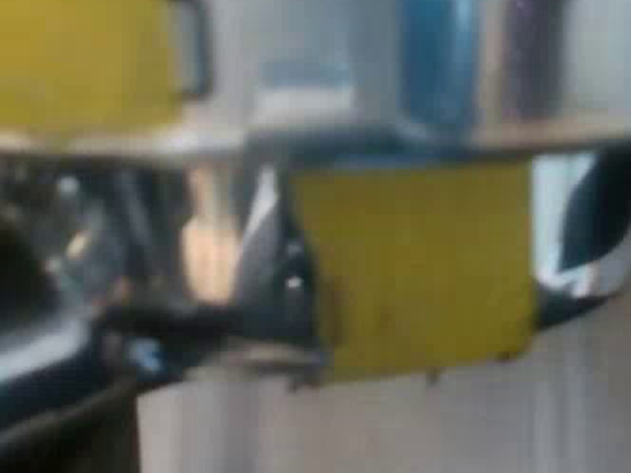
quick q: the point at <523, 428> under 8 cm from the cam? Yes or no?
No.
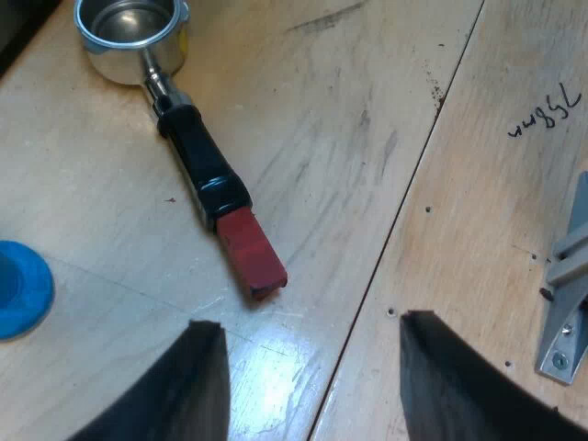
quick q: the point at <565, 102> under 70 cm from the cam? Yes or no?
Yes.
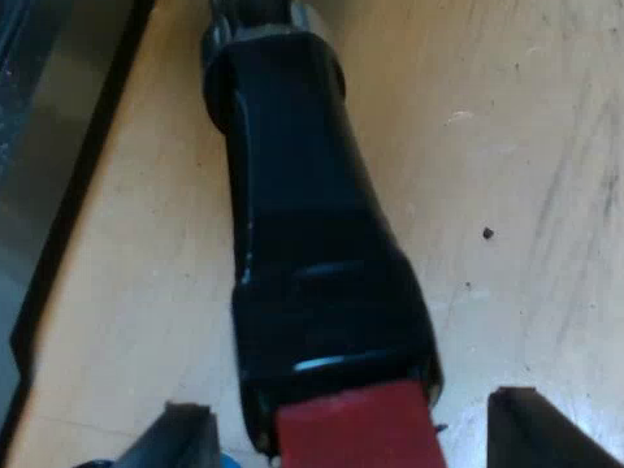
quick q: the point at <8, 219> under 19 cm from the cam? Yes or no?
No.
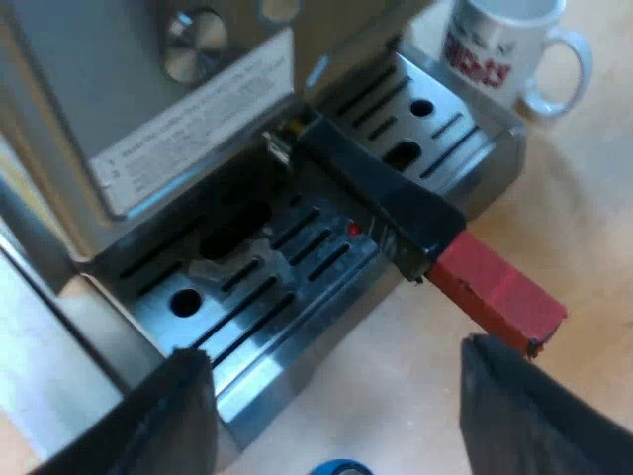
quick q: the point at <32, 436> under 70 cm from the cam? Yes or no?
Yes.
